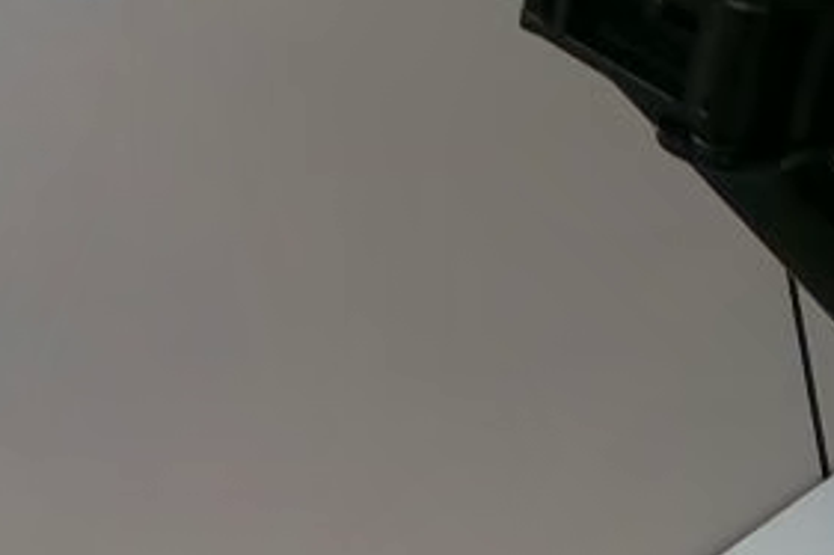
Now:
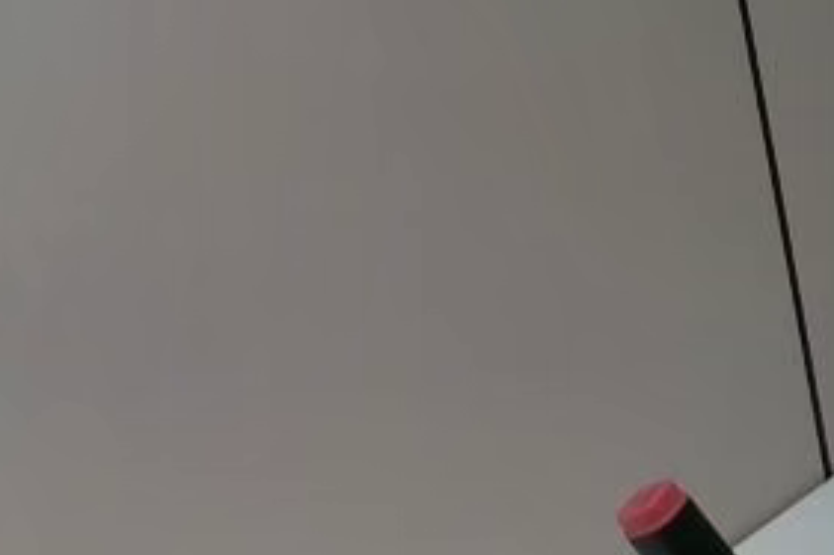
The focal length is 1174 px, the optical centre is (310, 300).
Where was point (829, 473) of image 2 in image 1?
[827, 473]
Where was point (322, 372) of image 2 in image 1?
[319, 371]
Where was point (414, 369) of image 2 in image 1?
[411, 368]
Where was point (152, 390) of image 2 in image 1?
[149, 389]
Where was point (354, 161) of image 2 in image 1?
[351, 160]
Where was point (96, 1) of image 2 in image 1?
out of view
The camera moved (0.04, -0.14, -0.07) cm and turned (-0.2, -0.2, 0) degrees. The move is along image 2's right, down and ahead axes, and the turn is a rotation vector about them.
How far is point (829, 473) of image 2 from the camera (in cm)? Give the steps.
In image 1: (827, 473)
Lens distortion: small
Corrected for the turn = (827, 473) rotated by (0.2, 0.2, 0) degrees = (832, 469)
Shift in y = 469 - 473 = -4 px, too small to triangulate
Estimated depth ≈ 50.2 cm
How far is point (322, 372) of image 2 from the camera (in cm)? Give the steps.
In image 1: (319, 371)
Lens distortion: small
Corrected for the turn = (319, 371) rotated by (0.2, 0.2, 0) degrees = (323, 367)
Shift in y = 367 - 372 = -5 px, too small to triangulate
Estimated depth ≈ 36.6 cm
